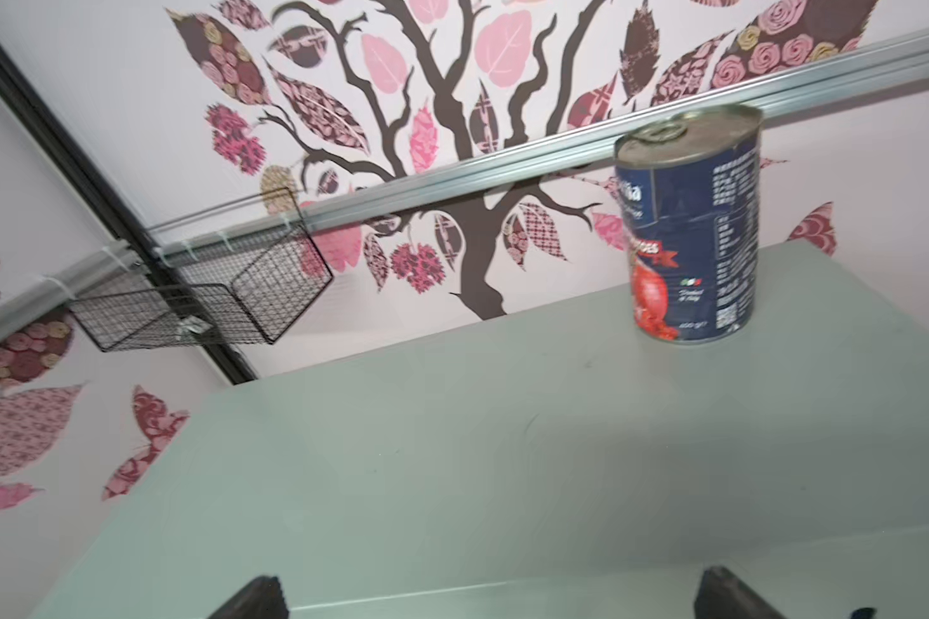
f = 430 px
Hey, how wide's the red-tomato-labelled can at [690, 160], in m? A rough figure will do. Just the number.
0.07
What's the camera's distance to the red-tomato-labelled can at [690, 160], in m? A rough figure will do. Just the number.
0.20
